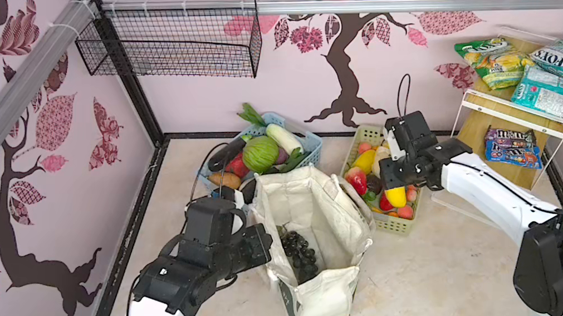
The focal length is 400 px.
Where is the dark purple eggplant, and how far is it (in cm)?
(217, 162), 104.6 cm
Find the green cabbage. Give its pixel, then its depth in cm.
(260, 152), 103.7 cm
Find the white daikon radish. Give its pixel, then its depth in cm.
(289, 142), 114.4 cm
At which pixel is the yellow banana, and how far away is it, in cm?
(364, 162), 110.3 cm
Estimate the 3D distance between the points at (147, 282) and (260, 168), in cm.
56.5
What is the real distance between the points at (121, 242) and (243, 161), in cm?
37.9
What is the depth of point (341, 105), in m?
1.21
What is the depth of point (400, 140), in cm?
76.0
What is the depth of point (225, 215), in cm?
57.2
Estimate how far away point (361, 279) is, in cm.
95.0
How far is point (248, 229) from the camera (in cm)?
66.8
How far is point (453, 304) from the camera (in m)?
0.90
